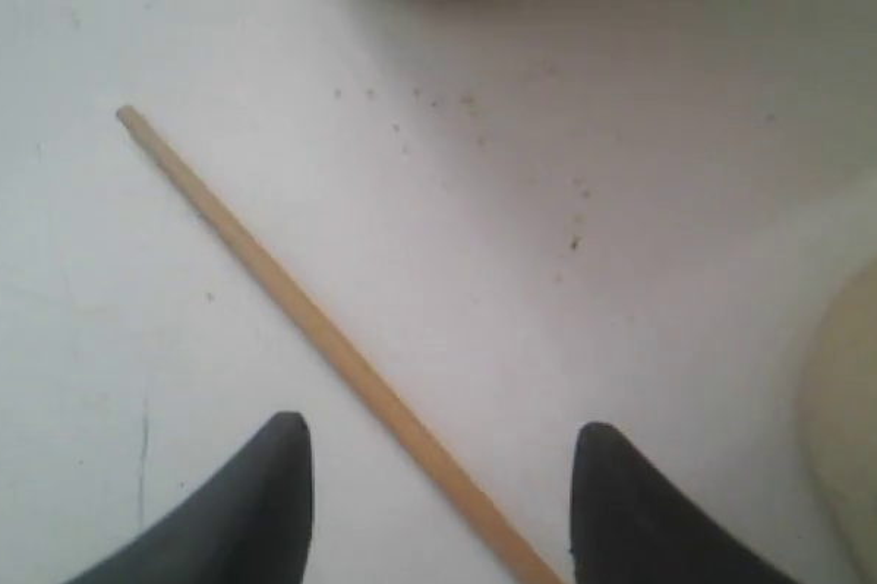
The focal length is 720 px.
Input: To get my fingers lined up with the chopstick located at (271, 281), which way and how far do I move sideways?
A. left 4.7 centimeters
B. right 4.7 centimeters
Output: A
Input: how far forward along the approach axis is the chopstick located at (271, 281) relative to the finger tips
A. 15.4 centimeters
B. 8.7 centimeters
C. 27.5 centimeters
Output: B
